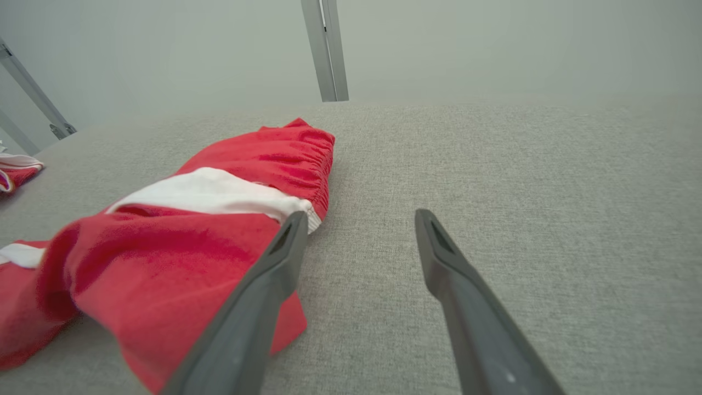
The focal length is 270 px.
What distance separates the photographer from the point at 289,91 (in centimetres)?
70.3

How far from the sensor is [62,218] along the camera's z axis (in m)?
0.247

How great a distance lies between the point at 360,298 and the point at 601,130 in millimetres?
272

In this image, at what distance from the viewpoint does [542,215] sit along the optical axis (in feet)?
0.587

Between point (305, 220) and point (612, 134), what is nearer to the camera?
point (305, 220)

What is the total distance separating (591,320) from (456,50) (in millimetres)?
585

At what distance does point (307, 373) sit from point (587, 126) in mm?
315

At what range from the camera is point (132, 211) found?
0.128 metres

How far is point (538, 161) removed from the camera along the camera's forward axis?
22.0cm

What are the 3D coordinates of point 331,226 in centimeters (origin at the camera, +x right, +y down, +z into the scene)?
(-1.4, 2.1, 19.3)

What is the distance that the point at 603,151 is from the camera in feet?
0.726

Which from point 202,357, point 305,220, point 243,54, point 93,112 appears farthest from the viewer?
point 93,112

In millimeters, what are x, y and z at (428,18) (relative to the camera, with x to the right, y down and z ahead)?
(157, -361, 541)

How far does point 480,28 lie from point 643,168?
0.460 m

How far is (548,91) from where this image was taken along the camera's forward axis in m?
0.585

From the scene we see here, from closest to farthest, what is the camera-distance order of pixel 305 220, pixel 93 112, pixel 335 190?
pixel 305 220, pixel 335 190, pixel 93 112

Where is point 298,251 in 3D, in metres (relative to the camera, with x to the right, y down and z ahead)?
(-0.018, 0.019, 0.092)

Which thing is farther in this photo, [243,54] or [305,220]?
[243,54]

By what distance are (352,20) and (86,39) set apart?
739 mm

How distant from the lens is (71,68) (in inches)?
30.33

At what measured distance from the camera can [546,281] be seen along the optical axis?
0.483 ft

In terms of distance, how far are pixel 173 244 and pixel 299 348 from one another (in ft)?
0.263

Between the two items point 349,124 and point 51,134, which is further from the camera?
point 51,134
